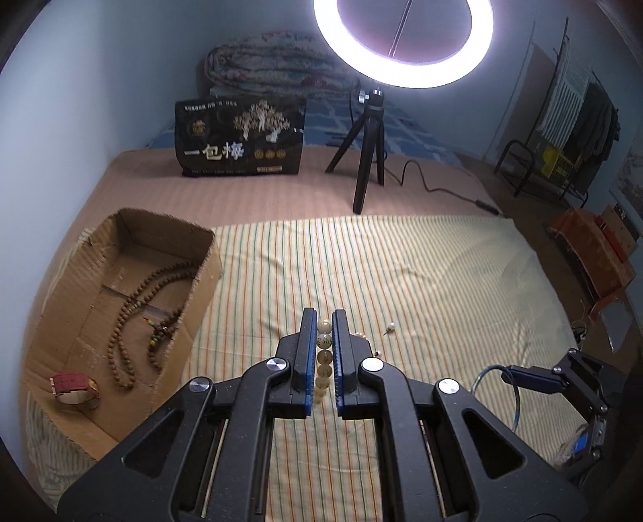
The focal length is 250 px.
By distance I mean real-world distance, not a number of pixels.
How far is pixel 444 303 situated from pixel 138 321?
377 millimetres

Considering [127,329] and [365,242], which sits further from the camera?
[365,242]

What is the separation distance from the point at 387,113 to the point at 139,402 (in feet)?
4.043

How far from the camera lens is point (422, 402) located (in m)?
0.066

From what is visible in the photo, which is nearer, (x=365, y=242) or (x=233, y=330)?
(x=233, y=330)

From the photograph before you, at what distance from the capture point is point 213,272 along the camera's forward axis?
0.787 feet

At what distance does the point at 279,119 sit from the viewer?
0.376 meters

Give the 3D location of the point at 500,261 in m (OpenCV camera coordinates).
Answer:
(0.334, 0.014, 0.378)

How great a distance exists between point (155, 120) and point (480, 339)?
0.940 meters

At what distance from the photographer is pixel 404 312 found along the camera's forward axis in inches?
11.14

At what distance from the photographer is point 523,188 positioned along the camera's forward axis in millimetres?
1513

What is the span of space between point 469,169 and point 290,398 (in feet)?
6.494

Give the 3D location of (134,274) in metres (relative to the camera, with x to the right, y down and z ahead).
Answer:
(-0.233, 0.026, 0.242)

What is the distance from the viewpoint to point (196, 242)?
0.250 meters

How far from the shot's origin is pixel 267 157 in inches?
16.19

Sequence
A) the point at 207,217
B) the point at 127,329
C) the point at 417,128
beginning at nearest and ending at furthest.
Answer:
the point at 127,329 < the point at 207,217 < the point at 417,128

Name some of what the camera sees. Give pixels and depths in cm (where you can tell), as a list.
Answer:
- long bead string [132, 305]
- bag [241, 136]: 38.0 cm
- ring light [404, 40]
- watch [74, 387]
- cardboard box [60, 305]
- bed sheet [422, 273]: 32.9 cm

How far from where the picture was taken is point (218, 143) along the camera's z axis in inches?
14.77
